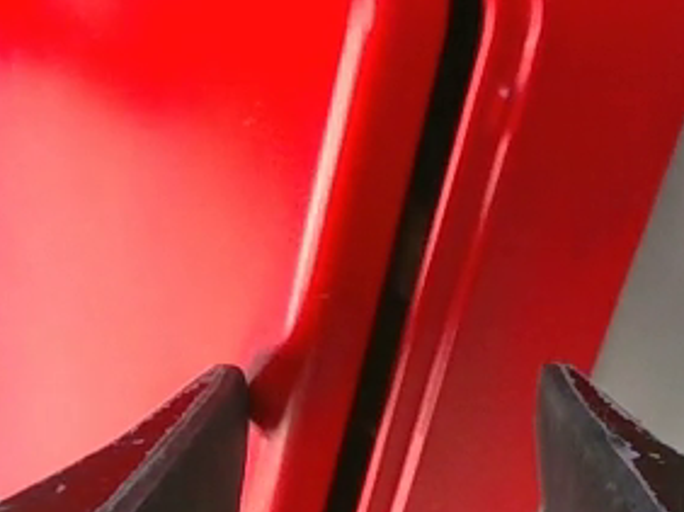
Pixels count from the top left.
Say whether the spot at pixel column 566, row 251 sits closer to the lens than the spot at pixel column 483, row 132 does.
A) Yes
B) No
B
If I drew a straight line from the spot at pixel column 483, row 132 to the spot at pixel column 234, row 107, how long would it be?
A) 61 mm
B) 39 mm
B
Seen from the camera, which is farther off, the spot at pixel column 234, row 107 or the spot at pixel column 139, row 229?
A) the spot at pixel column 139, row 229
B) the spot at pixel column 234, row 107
A
